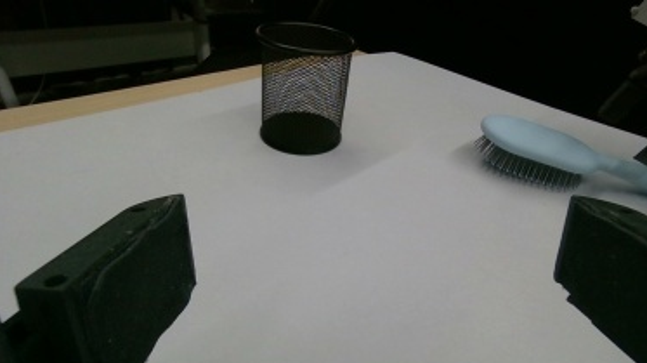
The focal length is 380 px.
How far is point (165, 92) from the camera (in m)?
0.480
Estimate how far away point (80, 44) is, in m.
1.388
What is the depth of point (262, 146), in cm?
36.4
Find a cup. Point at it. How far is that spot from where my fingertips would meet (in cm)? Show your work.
Where the fingertips would meet: at (383, 215), depth ≈ 11.2 cm
Cup: at (295, 58), depth ≈ 30.2 cm
Ahead = object depth - fingertip depth = 30.2 - 11.2 = 19.0 cm
Right of the fingertips ≈ -5.4 cm
Down from the fingertips ≈ -12.3 cm
Distance = sqrt(ahead^2 + right^2 + down^2) = sqrt(19.0^2 + (-5.4)^2 + (-12.3)^2) = 23.3 cm
